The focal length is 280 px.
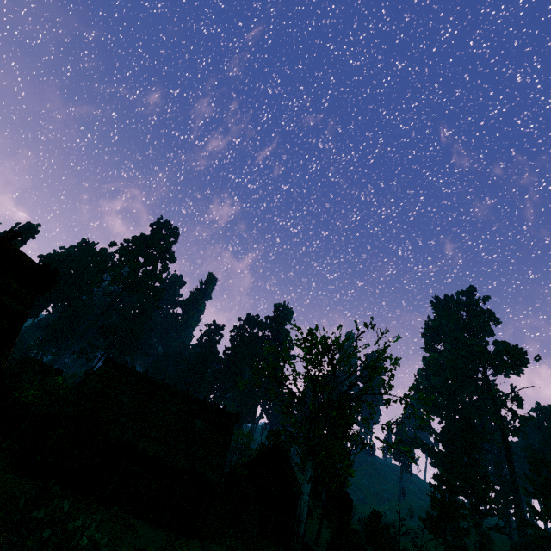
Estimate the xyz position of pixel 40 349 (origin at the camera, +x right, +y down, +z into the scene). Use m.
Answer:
(-57.16, 17.87, 66.88)

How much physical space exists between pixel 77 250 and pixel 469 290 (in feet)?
365

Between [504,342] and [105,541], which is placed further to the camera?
[504,342]

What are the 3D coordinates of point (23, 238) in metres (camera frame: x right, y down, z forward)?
(-62.90, -9.14, 68.81)

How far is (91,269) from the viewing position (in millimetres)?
75500

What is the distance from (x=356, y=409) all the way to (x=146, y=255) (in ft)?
220

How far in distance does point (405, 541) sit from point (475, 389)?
38.5 metres

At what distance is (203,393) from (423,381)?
63.1 meters

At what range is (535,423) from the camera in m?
73.8

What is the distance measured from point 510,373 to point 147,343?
93693 mm

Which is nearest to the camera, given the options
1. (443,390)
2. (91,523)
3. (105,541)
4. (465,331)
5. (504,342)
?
(105,541)

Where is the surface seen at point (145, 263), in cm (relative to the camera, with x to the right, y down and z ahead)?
(-3422, -307, 7275)

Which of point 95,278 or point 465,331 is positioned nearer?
point 95,278

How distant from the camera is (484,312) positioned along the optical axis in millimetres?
75250

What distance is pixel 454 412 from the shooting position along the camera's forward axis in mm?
66375

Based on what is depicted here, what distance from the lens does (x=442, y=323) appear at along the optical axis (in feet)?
254

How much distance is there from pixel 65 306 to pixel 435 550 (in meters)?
98.6

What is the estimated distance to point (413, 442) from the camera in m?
72.0

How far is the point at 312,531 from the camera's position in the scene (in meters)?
54.1

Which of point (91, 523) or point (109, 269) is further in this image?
point (109, 269)

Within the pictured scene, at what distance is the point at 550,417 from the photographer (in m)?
73.0

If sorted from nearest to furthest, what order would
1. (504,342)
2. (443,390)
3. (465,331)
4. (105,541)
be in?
(105,541), (504,342), (443,390), (465,331)

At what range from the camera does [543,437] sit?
71.1 meters
